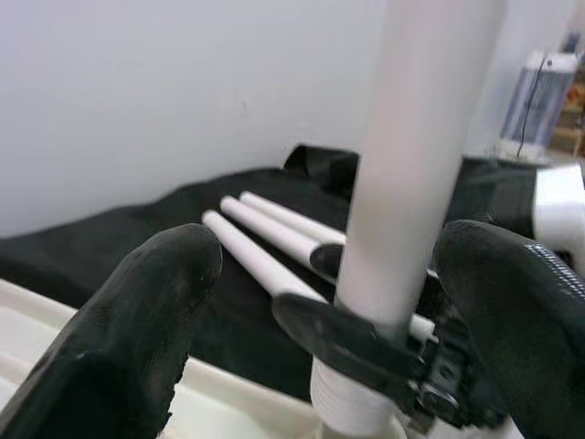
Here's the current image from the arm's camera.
Along the camera's viewing axis, pixel (369, 156) is 6 inches out.
Seen from the camera, the leg near (420, 165) lies at a depth of 5 inches.
The camera depth at pixel (222, 229) is 18 inches.
Comparing how far pixel (529, 353) and pixel (341, 420) are from the camera, the farther is pixel (341, 420).
The camera is separated from pixel (464, 118) by 5 inches.
Of pixel (383, 199) and pixel (223, 223), the one nearer the lens is pixel (383, 199).
